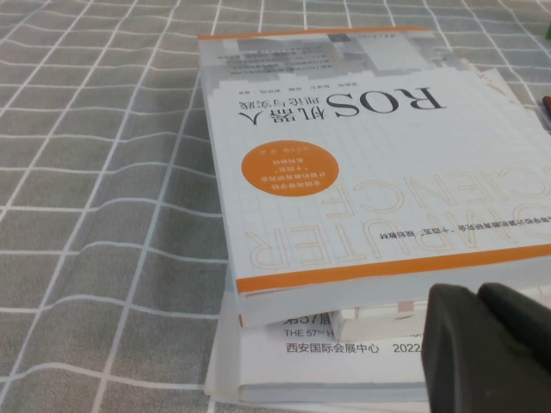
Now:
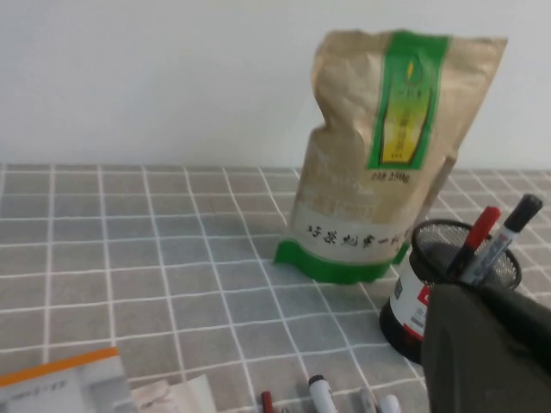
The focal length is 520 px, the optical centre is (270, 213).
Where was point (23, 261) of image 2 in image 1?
[327, 19]
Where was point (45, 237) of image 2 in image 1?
[341, 9]
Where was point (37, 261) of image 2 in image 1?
[338, 20]
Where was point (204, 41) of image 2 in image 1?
out of view
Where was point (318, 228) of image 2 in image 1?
out of view
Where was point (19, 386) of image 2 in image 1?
[358, 32]
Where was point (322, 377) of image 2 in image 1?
out of view
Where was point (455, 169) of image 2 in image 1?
out of view
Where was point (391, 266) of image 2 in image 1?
out of view
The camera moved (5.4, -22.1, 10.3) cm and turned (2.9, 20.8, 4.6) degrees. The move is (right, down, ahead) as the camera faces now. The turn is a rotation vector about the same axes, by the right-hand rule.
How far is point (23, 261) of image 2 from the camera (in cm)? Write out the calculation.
Match in image 1: (327, 19)
Lens distortion: small
Without the rotation = (327, 19) rotated by (-2.9, -20.8, -4.6) degrees = (121, 47)
Parallax in y = 47 - 261 = -214 px
Pixels from centre = 47 - 213 = -166 px
Depth = (focal length * move down - pixels from centre * move ahead) / parallax = (520 * (-22.1) - (-166) * 10.3) / (-214) = (-11492 - (-1709.8)) / (-214) = -9782.2 / (-214) = 45.7 cm
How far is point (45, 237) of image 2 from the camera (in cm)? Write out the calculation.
Match in image 1: (341, 9)
Lens distortion: small
Without the rotation = (341, 9) rotated by (-2.9, -20.8, -4.6) degrees = (134, 37)
Parallax in y = 37 - 237 = -200 px
Pixels from centre = 37 - 213 = -176 px
Depth = (focal length * move down - pixels from centre * move ahead) / parallax = (520 * (-22.1) - (-176) * 10.3) / (-200) = (-11492 - (-1812.8)) / (-200) = -9679.2 / (-200) = 48.4 cm
